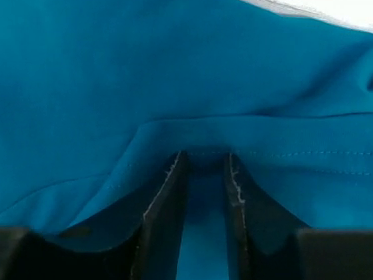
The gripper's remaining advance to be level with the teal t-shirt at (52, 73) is 15 mm.
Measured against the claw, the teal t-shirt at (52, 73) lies left.
